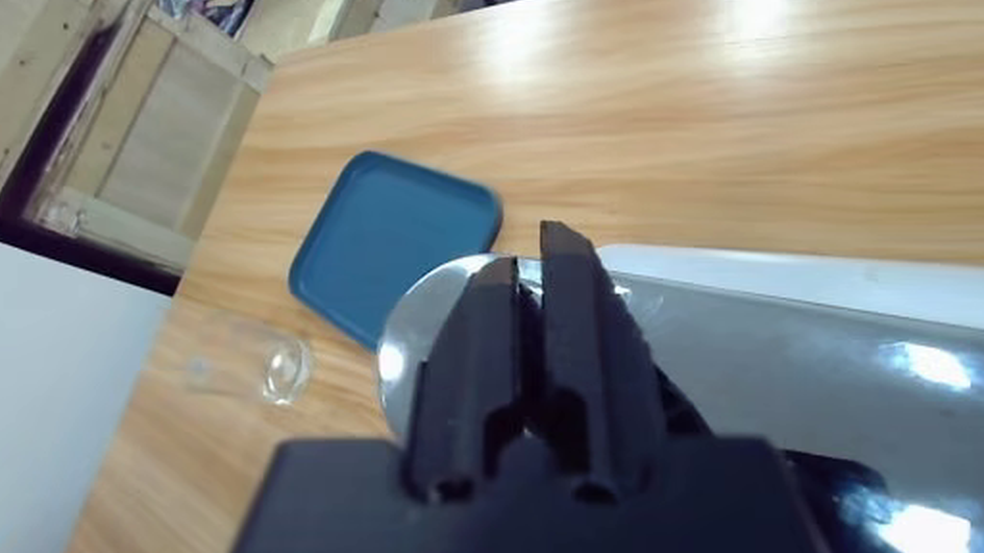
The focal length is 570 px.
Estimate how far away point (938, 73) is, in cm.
31.4
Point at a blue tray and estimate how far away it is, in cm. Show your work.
Location: (396, 219)
Edges: (346, 331), (438, 170)
Span in the image = √((438 − 346)² + (331 − 170)²) = 185 px
Real span ≈ 16.6 cm
Depth = focal length × real span ÷ span in the image = 570 × 16.6 ÷ 185 = 51.1 cm
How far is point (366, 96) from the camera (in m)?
0.62
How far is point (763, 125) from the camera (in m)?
0.36
